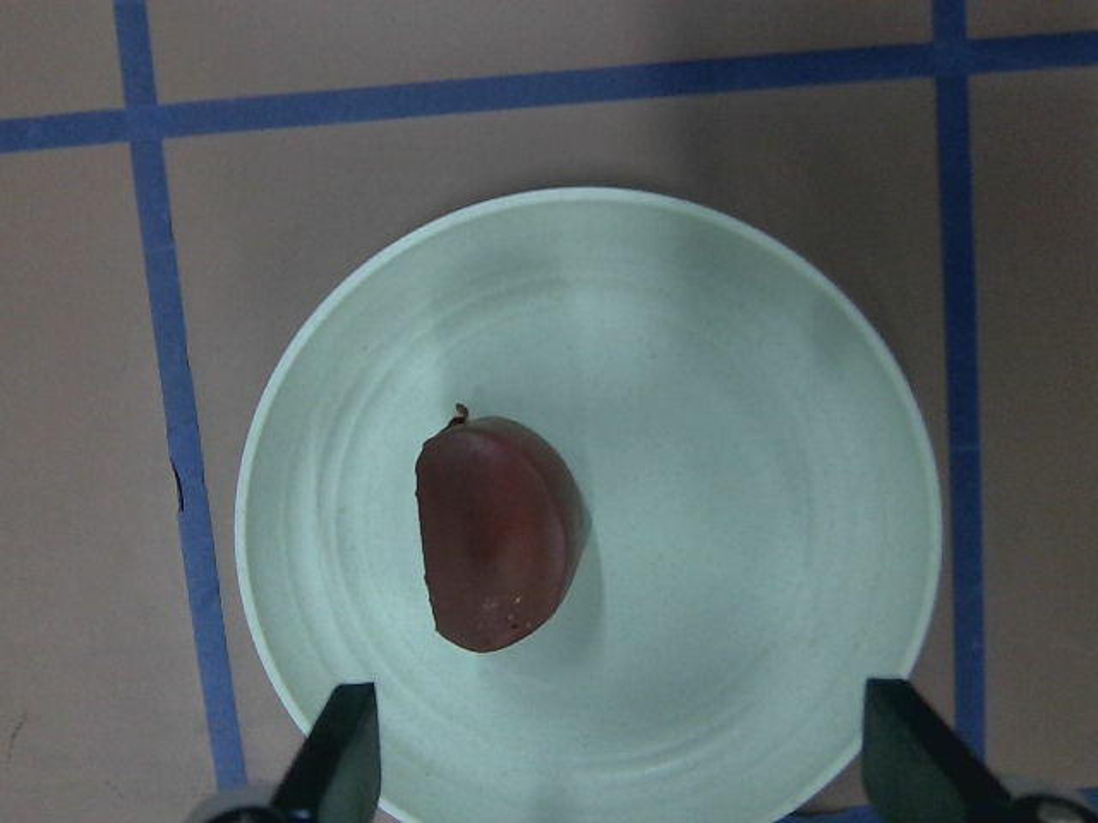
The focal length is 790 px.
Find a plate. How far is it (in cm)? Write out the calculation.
Pixel: (733, 420)
Edges: (237, 505), (939, 505)
Span in the image = 939 - 237 = 702 px
Actual span ≈ 19.6 cm
Distance from the camera = focal length · actual span / span in the image = 790 · 19.6 / 702 = 22.1 cm
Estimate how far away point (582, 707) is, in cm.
25.2
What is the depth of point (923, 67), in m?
0.232
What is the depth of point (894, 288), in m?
0.239
